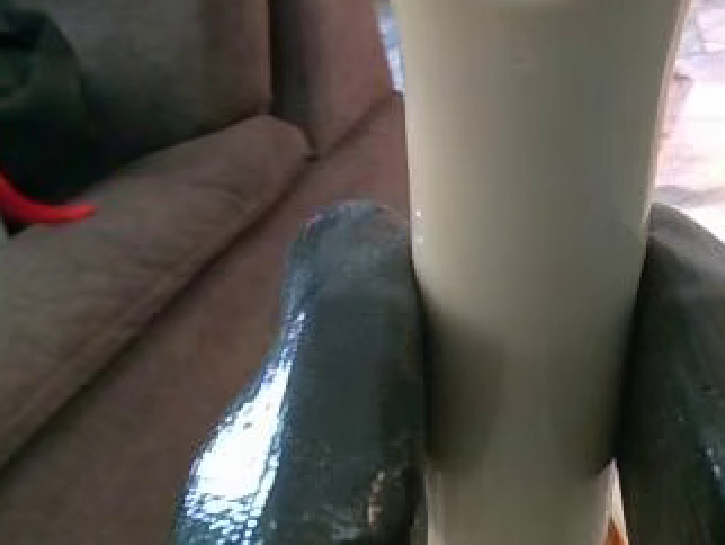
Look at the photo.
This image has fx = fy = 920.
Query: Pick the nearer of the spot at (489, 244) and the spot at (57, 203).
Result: It's the spot at (489, 244).
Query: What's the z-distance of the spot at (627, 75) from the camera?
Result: Roughly 0.065 metres from the viewpoint.
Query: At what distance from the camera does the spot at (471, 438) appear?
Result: Around 0.086 metres.
